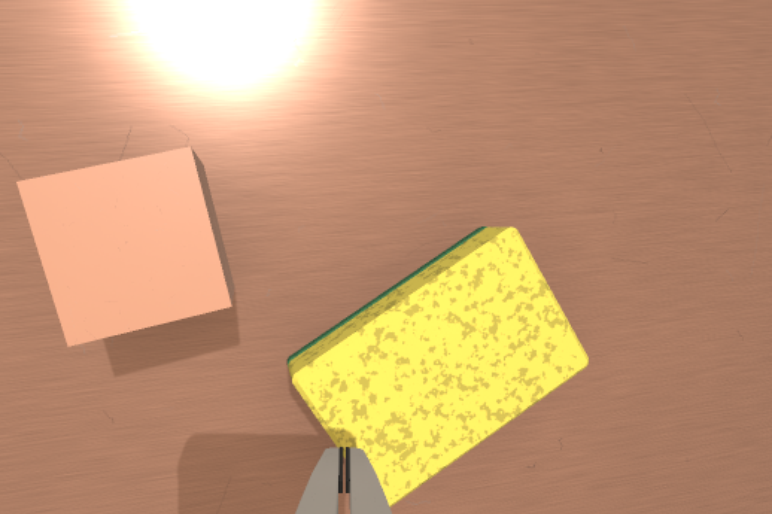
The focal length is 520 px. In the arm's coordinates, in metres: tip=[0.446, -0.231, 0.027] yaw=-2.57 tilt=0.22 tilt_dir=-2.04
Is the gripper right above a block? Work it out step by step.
Block: pixel (128, 243)
Going straight down, the gripper lands at: (326, 412)
Gap right in the picture ≈ -0.063 m
Gap up in the picture ≈ 0.063 m
Picture right, in the arm's axes = (cos(yaw), sin(yaw)) = (cos(-2.57), sin(-2.57)) = (-0.841, -0.541)
Picture up, in the arm's axes = (-sin(yaw), cos(yaw)) = (0.541, -0.841)
Move = gap right × picture right + gap up × picture up = -0.063 × (-0.841, -0.541) + 0.063 × (0.541, -0.841) = (0.087, -0.019) m
Target = tip + move = (0.446, -0.231) + (0.087, -0.019) = (0.533, -0.250) m
Length of the move = √(0.087² + (-0.019)²) = 0.089 m
Lined up (within 0.02 m)? 0.089 ≥ 0.02, so no
